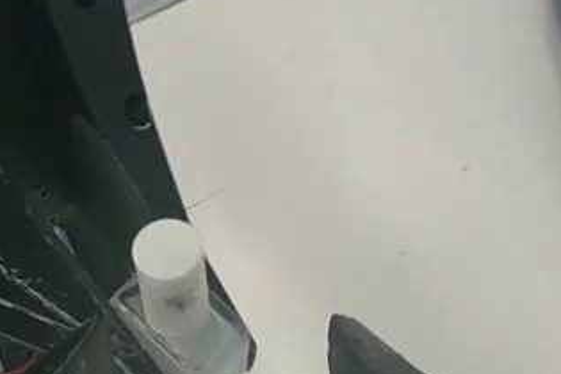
Operator: Trimming the image from the top edge downward, which of the small bottle at 186,326 or the white cap at 166,246 stays visible longer?
Robot: The small bottle.
Operator: To get the small bottle at 186,326 centred in the shot as soon as possible, should the camera turn left or right?
Robot: Left.
